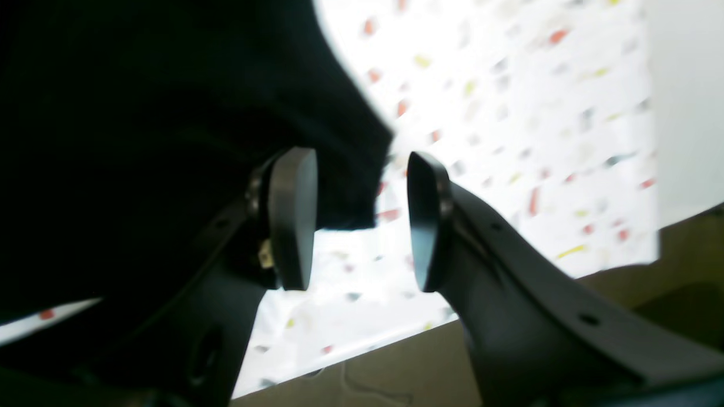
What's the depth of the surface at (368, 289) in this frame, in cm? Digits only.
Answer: 20.1
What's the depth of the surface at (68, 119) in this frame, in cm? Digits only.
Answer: 15.4
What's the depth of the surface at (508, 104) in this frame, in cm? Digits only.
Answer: 20.1
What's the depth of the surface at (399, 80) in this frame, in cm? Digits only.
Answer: 18.4
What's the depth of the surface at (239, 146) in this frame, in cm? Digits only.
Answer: 16.9
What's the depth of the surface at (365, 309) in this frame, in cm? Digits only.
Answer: 20.2
